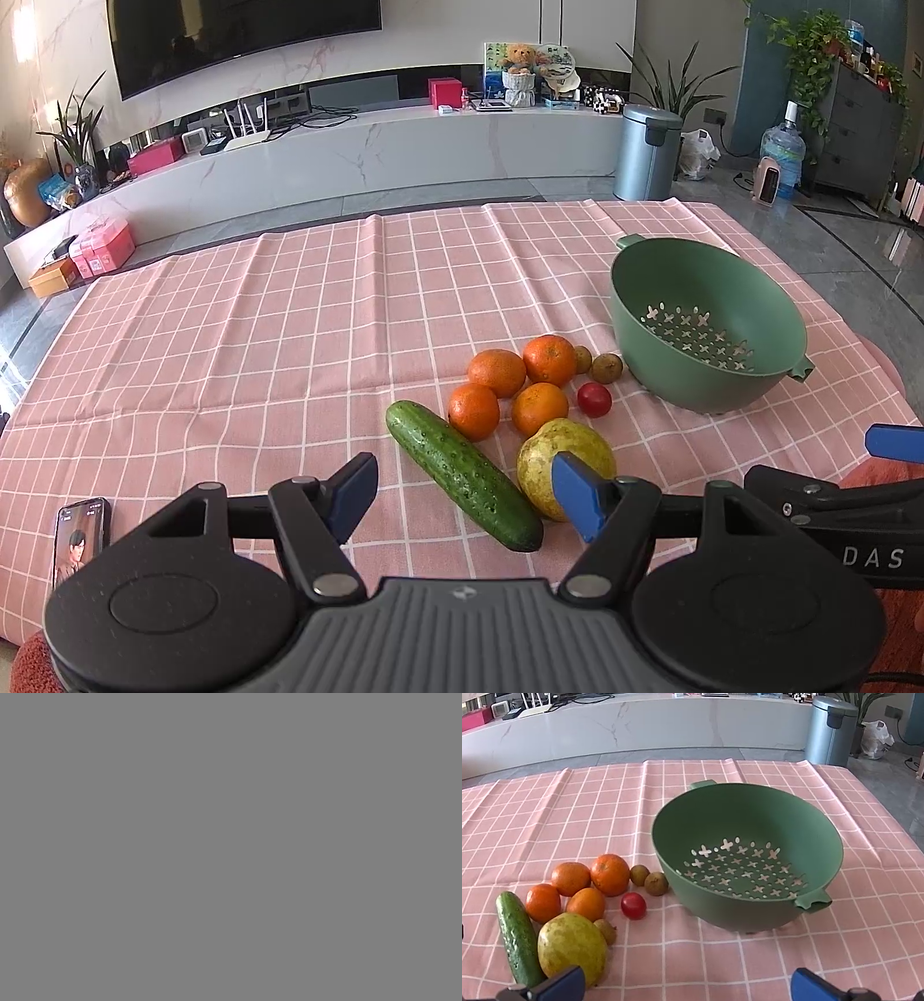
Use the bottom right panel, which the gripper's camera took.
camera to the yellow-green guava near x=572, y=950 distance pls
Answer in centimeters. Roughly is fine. 25 cm
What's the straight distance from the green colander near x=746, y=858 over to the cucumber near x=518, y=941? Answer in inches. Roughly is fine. 11 in
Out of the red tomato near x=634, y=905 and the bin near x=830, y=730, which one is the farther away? The bin
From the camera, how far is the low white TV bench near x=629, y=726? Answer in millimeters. 1578 mm
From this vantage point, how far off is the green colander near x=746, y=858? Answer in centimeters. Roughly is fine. 41 cm
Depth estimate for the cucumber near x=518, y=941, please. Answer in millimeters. 273 mm
